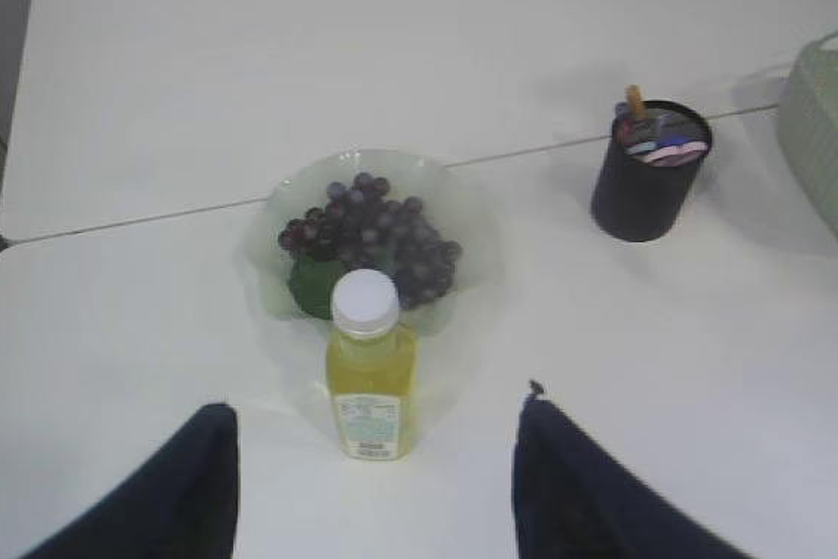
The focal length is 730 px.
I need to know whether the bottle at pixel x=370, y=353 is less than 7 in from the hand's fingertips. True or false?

False.

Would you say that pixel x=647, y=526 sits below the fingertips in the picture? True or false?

True.

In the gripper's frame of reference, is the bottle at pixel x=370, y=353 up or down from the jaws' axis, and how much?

Down: 5.7 in.

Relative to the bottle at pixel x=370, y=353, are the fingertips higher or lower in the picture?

Lower.

